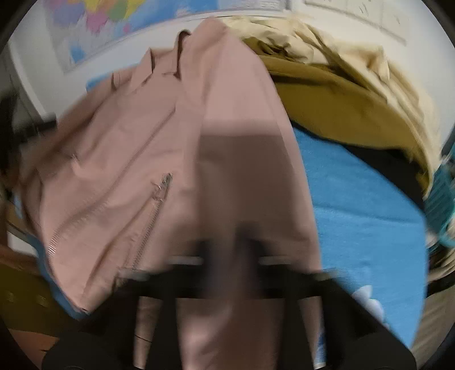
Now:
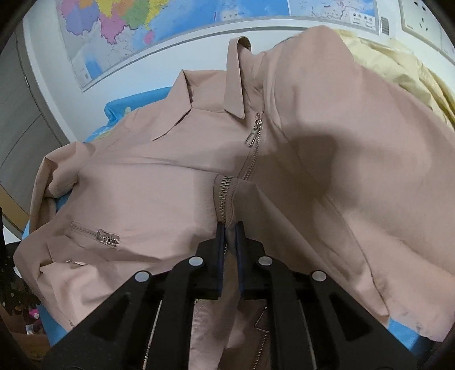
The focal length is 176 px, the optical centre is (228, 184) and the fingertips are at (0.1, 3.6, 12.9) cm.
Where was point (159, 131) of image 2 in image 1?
[132, 87]
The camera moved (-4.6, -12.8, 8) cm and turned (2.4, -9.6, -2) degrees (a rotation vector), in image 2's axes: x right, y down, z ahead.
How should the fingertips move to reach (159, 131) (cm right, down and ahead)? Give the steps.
Same point in image 1: (132, 87)
Lens distortion: too large to triangulate
Estimated depth ≈ 24.7 cm
Right of the camera ≈ -10.6 cm
Down from the camera ≈ -8.1 cm
Offset = (right, down, depth) − fingertips = (-10.6, -8.1, 24.7) − (0.1, 3.6, 12.9) = (-10.7, -11.7, 11.8) cm
Is that point where the fingertips would close? no
